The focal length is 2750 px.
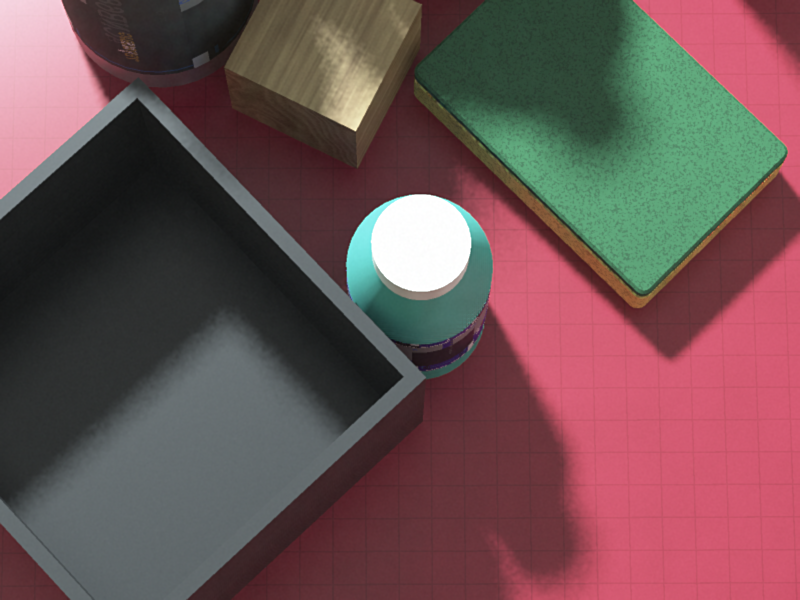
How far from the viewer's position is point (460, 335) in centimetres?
87.4

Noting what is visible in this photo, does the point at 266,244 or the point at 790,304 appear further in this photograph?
the point at 790,304

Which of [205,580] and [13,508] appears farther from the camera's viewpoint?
[13,508]

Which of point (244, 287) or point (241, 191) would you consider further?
point (244, 287)

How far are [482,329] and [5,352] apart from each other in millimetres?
161

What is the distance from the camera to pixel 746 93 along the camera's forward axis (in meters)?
0.950

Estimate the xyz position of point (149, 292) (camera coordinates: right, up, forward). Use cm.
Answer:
(-8.5, 0.3, 93.1)

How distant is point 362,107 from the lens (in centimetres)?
89.8

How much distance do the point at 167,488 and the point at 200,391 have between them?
1.36 inches

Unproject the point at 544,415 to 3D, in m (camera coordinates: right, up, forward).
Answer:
(0.049, -0.039, 0.926)

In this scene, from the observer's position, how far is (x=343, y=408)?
92.3 centimetres

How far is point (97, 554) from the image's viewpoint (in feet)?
2.994

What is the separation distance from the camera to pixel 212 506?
916 millimetres

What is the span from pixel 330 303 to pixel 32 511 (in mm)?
136

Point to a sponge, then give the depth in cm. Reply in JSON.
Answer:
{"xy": [601, 131], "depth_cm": 92.0}

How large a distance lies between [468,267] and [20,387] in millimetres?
172

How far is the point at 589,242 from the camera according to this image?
912mm

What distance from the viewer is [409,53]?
0.933 m
